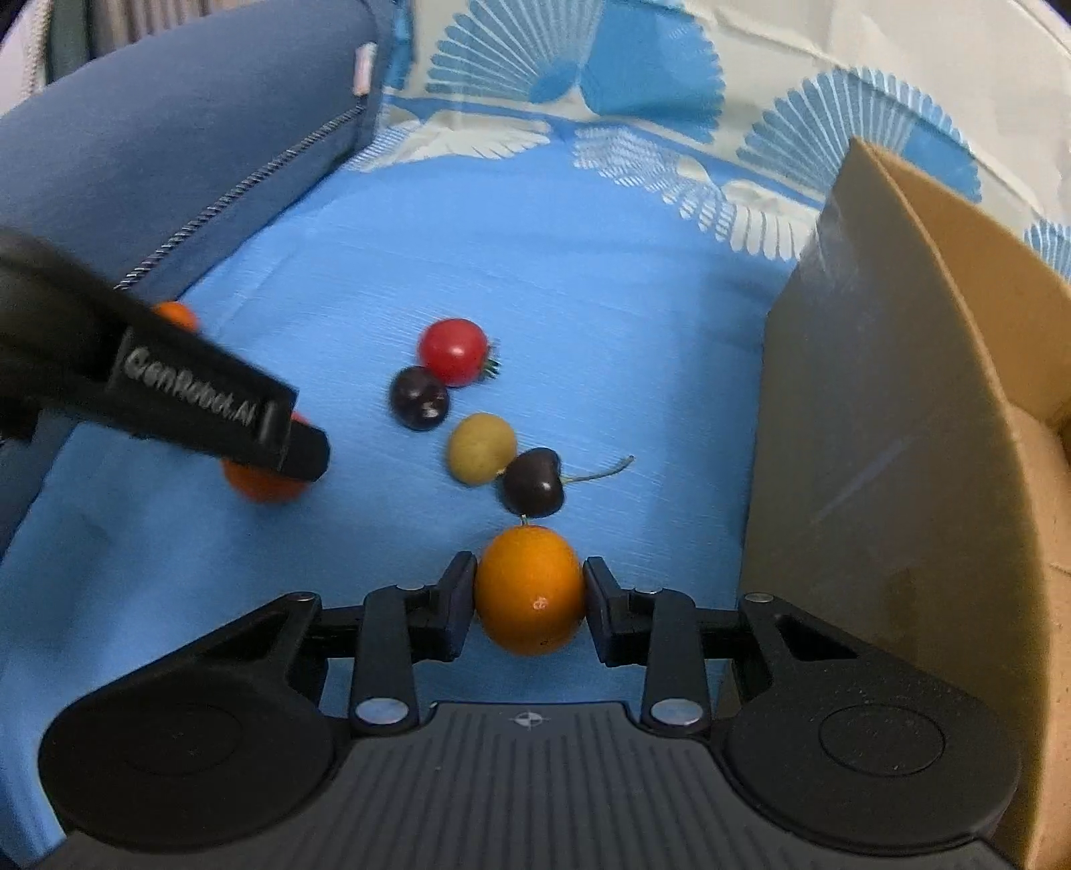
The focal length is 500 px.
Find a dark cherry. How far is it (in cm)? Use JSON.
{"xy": [418, 394], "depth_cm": 20.4}
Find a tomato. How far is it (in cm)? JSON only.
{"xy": [455, 349], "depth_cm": 21.4}
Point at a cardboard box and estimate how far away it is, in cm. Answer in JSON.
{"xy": [912, 490], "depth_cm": 9.6}
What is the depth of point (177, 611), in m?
0.15
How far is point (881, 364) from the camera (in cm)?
12.7
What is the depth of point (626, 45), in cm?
32.8
